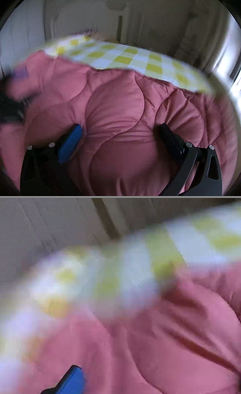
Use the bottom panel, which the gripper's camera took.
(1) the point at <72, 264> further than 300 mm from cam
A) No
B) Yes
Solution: B
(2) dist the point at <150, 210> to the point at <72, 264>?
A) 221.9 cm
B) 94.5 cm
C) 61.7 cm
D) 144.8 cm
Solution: B
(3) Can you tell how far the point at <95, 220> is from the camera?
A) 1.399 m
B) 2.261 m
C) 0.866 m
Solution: A
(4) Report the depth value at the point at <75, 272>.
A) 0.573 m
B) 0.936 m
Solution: A
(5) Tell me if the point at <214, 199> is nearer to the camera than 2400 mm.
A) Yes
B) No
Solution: A
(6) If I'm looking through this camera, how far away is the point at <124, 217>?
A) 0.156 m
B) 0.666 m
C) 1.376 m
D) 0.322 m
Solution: C
